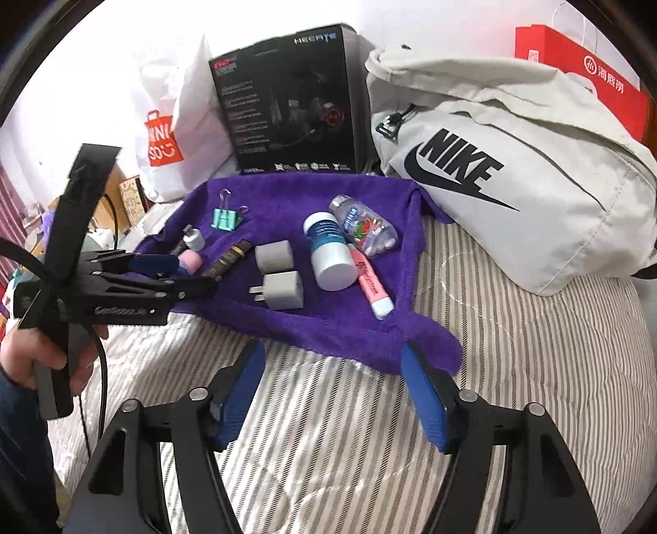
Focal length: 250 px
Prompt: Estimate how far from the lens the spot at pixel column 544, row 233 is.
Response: 0.150 m

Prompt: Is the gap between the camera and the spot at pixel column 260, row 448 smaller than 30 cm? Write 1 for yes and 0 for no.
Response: 1

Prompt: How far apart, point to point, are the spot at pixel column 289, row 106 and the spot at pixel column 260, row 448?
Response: 0.392 m

